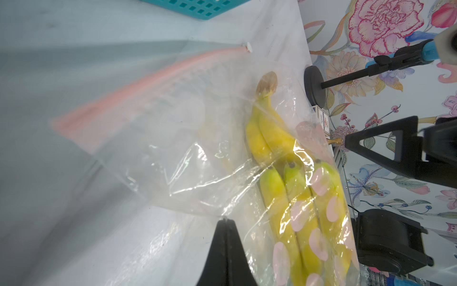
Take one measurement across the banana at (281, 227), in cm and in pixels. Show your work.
Real size ≈ 2.3 cm
Edge pixels: (272, 230), (290, 225)
Apparent size = sqrt((290 - 272)^2 + (230 - 225)^2) = 19 px
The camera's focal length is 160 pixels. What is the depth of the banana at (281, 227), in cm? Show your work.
Distance = focal length * real size / apparent size = 160 * 2.3 / 19 = 19.4 cm
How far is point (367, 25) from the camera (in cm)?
42.4
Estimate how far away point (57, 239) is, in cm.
9.5
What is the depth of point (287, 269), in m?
0.183
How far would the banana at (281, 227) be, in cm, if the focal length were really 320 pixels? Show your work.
Distance = focal length * real size / apparent size = 320 * 2.3 / 19 = 38.7 cm
